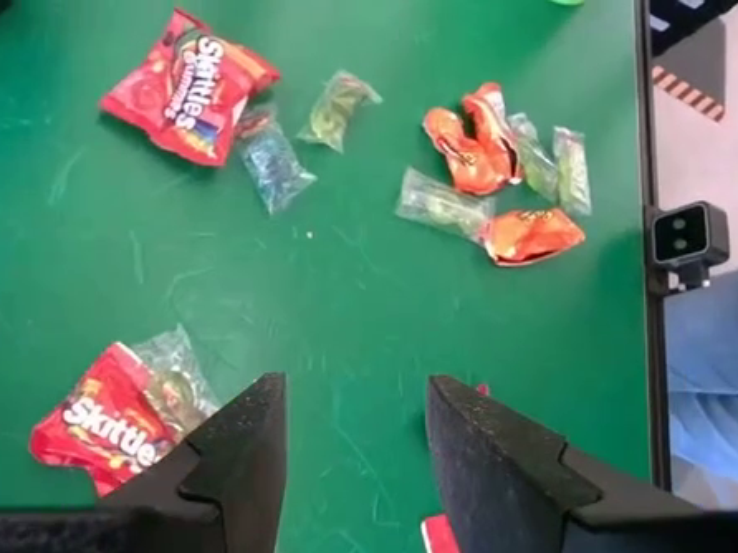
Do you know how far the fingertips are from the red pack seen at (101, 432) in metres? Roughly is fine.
0.20
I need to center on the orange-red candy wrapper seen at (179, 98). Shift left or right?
left
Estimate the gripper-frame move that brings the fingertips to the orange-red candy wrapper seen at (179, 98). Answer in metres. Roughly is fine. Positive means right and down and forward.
-0.09, -0.06, 0.24
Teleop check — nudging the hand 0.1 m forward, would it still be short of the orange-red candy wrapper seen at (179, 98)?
yes
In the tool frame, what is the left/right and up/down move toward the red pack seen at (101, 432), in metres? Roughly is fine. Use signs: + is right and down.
-0.11, 0.10
